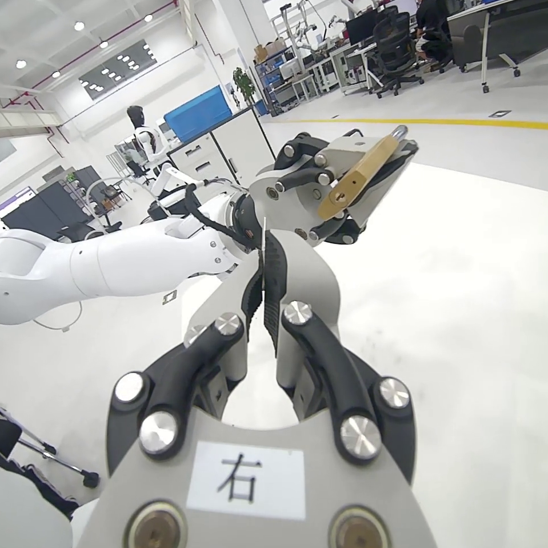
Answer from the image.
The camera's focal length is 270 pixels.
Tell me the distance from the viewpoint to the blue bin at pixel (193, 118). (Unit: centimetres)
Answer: 221.5 centimetres.
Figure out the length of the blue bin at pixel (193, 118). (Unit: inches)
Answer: 19.5 inches.
